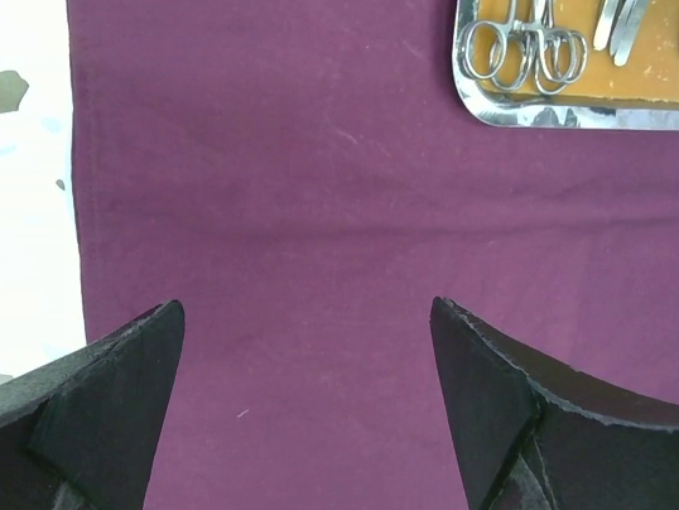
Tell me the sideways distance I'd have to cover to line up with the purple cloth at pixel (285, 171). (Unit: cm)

left 1.5 cm

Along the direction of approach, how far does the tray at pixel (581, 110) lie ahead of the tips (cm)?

~14.8 cm

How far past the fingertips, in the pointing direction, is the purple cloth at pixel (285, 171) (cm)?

~9.8 cm

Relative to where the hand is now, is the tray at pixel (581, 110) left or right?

right

